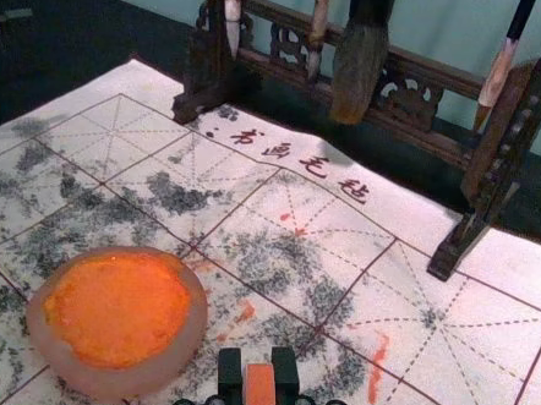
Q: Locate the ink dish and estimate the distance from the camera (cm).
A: column 121, row 318, 26 cm
